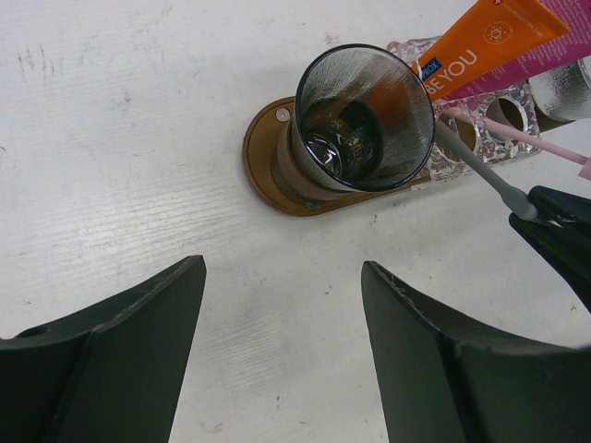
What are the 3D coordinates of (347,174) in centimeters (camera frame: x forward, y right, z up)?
(26.3, 3.9, 3.7)

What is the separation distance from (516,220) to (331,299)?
17.8cm

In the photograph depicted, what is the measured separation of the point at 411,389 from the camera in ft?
0.280

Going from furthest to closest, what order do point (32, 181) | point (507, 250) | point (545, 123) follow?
point (507, 250) > point (545, 123) > point (32, 181)

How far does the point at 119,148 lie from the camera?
0.286 meters

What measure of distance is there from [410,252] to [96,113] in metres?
0.299

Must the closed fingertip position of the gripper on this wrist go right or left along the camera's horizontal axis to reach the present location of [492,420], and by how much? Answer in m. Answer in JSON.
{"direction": "right", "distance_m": 0.036}

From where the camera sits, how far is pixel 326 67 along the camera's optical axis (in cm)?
19.9

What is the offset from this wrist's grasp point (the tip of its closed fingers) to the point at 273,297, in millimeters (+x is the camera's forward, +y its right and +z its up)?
(162, -12, -45)

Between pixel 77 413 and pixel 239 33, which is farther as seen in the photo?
pixel 239 33

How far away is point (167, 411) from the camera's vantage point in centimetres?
11.1

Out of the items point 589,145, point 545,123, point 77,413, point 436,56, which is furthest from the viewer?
point 589,145

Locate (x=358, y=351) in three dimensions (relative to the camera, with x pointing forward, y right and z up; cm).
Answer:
(32.9, 5.9, -11.4)

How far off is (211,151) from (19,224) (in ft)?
0.499

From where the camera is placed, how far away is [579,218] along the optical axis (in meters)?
0.158

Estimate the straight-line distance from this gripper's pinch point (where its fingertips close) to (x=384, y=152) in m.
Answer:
0.126

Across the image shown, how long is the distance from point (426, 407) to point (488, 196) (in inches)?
14.14

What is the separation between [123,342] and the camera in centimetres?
8.3

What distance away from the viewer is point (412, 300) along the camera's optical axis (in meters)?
0.098

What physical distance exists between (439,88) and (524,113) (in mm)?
76

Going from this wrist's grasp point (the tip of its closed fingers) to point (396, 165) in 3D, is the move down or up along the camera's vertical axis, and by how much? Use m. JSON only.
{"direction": "up", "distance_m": 0.053}

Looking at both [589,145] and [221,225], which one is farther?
[589,145]

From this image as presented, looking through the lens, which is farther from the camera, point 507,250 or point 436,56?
point 507,250

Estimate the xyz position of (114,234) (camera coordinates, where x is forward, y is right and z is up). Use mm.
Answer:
(281, -140, -7)

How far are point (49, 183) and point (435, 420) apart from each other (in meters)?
0.300

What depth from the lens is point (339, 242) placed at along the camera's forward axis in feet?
1.086

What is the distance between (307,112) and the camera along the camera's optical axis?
9.29 inches
